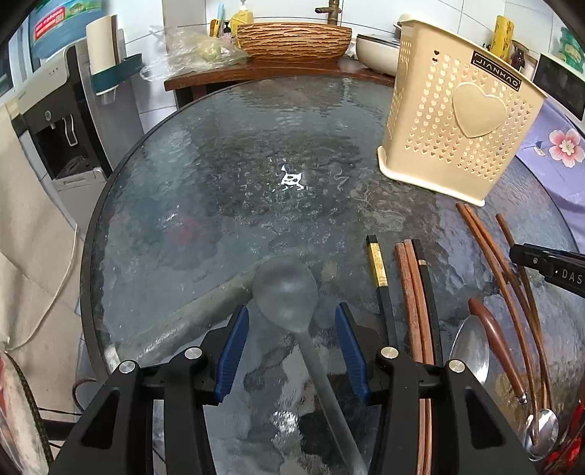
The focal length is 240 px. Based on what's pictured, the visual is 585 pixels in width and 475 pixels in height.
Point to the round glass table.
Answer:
[216, 174]

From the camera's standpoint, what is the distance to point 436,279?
0.146 meters

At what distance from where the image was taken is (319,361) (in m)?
0.114

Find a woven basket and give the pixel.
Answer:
[293,41]

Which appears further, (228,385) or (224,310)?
(224,310)

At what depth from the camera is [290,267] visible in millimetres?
146

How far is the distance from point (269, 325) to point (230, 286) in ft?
0.114

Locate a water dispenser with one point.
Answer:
[64,117]

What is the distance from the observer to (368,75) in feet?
1.807

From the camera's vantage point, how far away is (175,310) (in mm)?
128

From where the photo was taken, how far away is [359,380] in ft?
0.208

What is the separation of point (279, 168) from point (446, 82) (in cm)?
17.0

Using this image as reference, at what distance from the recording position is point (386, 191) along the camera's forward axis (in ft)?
0.664

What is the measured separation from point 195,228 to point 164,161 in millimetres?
123

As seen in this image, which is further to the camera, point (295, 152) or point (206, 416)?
point (295, 152)

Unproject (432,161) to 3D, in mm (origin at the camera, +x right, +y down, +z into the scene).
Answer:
(132, -74, 185)

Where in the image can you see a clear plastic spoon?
[289, 296]

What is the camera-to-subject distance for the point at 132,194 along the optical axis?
0.194 m

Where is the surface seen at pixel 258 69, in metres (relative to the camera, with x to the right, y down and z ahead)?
(-0.097, -0.477, 0.535)

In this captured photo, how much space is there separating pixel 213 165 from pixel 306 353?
0.628 ft

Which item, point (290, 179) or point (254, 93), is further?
point (254, 93)
